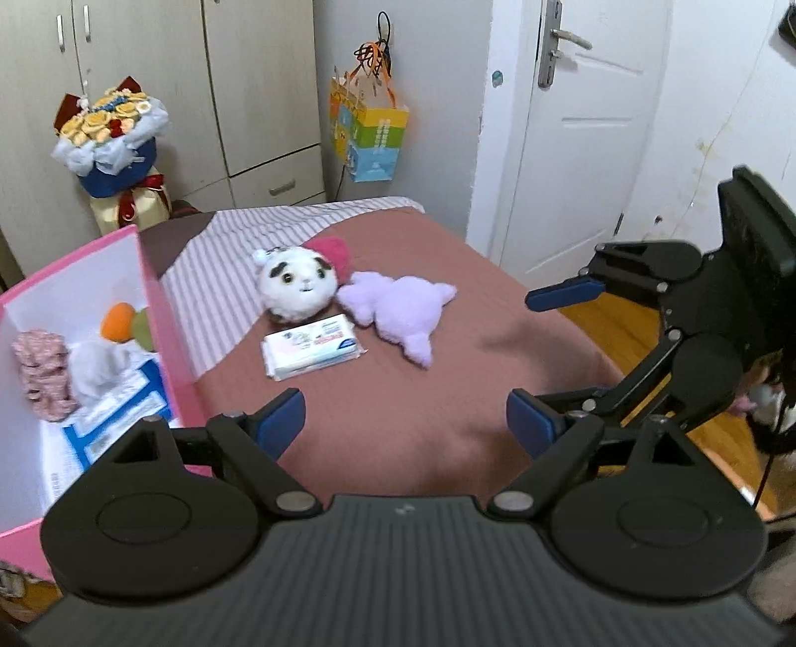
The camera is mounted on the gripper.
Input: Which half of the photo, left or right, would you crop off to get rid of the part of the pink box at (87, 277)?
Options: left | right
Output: left
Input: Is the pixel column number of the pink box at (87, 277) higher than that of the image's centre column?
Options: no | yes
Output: no
